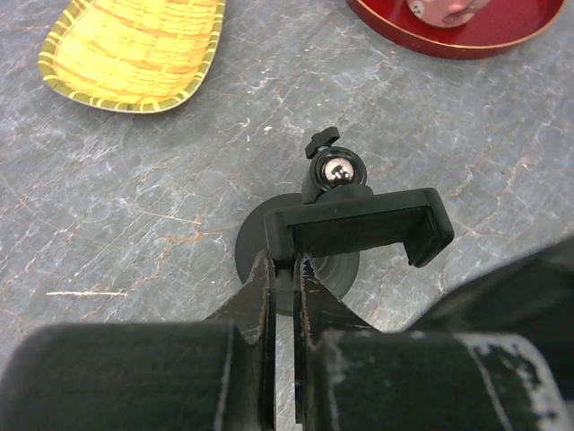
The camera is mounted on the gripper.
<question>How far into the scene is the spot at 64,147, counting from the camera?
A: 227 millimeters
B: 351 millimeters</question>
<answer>B</answer>
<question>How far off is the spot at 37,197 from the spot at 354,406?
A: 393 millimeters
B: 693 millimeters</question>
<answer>A</answer>
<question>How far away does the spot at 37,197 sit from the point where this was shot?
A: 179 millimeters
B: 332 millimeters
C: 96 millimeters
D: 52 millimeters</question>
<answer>B</answer>
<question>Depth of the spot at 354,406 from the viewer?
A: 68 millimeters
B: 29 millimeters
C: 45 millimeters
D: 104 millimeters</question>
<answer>B</answer>
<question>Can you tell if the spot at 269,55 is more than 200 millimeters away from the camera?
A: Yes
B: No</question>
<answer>A</answer>
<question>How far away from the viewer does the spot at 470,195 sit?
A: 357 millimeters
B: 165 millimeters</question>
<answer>A</answer>
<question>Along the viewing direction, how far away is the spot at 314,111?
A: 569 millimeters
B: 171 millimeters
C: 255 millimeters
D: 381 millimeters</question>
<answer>D</answer>
